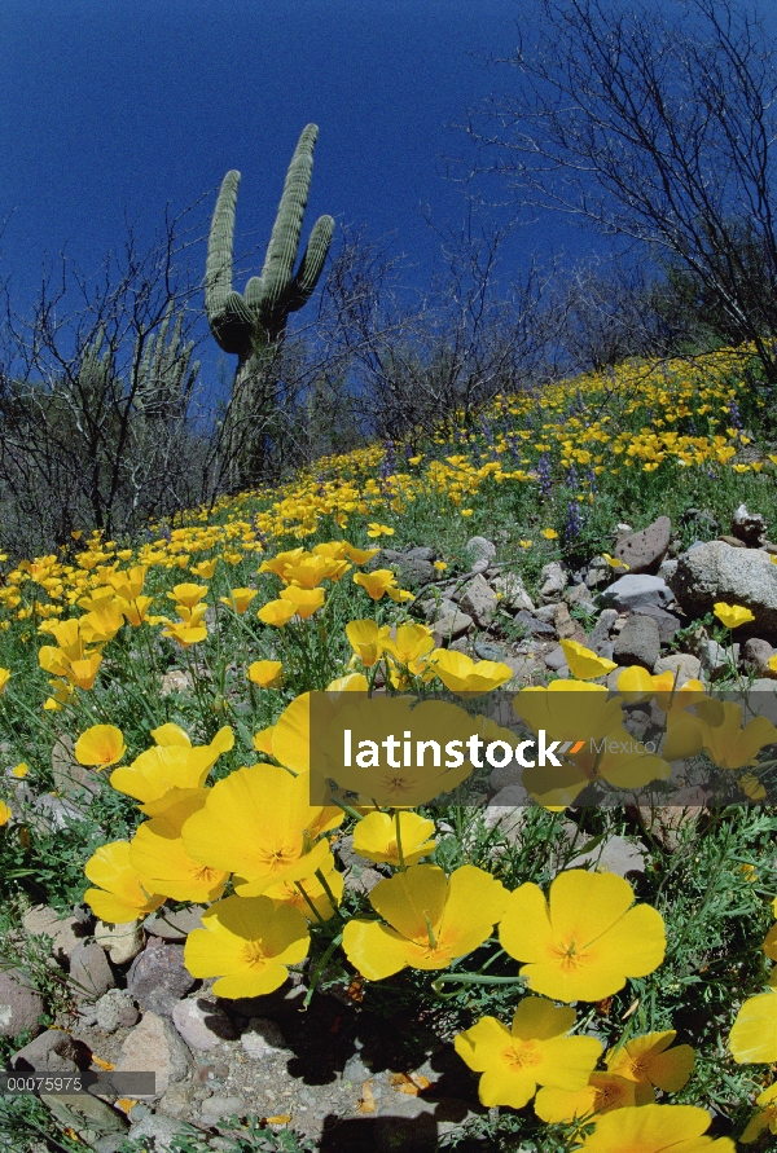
Query: Tell me how far into the scene the yellow poppy flower at [425, 920] sits, measured from the camera.
Result: Somewhere near 22.0 cm.
Query: Can the hand, opened 3.9 cm, get around the small stone at [154, 1054]?
Result: yes
Query: distance camera the small stone at [154, 1054]
Result: About 25.6 cm.
